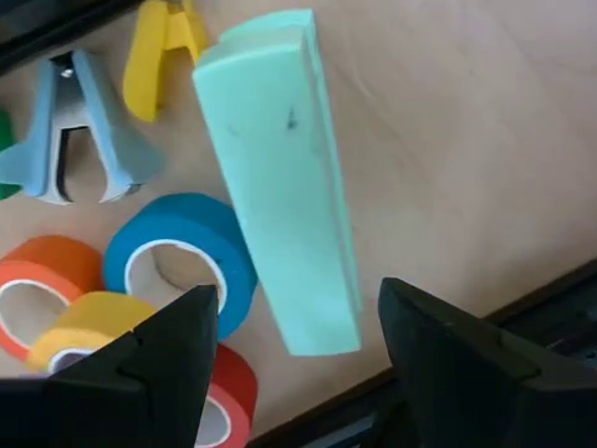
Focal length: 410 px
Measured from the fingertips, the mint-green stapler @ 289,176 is 3.2 cm away.
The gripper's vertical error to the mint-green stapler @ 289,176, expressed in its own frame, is 3.1 cm up.
